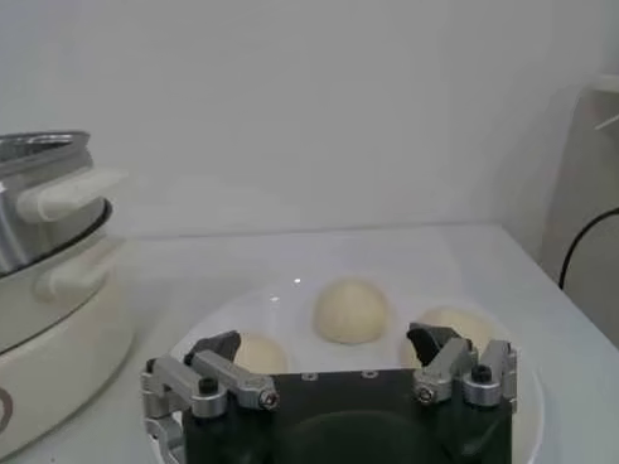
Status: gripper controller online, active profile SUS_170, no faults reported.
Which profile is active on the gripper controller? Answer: SUS_170
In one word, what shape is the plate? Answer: Round
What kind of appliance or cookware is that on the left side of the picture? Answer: A steamer or cooking pot
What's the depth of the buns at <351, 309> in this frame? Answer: 43.4 centimetres
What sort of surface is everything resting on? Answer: Everything is resting on a plain white tabletop against a white wall.
